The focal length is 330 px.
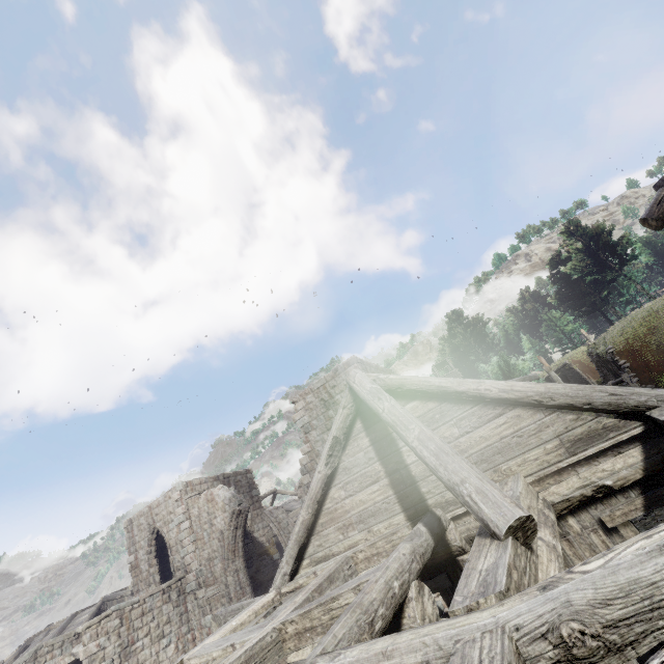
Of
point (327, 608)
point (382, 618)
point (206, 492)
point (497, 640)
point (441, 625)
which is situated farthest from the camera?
point (206, 492)

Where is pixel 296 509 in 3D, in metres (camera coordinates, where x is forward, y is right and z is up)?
(29.36, -3.17, -15.73)

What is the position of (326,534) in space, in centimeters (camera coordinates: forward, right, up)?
(767, -13, -468)

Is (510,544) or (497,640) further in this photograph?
(510,544)

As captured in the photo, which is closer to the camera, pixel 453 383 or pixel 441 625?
pixel 441 625

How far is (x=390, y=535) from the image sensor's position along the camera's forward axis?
22.1 feet

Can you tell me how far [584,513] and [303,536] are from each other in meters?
5.62

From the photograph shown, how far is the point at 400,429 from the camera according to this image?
521 centimetres

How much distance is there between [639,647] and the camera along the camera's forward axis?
1766 millimetres

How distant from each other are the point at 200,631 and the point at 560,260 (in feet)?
162

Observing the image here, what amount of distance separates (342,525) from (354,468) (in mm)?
1288

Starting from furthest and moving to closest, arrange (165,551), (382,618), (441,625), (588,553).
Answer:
(165,551) → (588,553) → (382,618) → (441,625)

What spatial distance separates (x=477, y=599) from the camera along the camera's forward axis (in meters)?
2.54

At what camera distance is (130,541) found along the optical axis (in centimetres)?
2084

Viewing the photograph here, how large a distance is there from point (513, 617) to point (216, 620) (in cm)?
970

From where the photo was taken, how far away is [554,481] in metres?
5.68

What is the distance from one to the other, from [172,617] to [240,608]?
11.4 metres

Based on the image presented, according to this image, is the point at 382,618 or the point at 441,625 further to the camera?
the point at 382,618

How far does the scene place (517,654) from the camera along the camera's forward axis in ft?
6.29

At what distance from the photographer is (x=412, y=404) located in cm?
710

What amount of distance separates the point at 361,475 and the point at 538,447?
3587 millimetres

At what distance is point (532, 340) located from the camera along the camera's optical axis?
49062 mm

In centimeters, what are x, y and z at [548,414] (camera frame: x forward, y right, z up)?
(582, 379, -145)
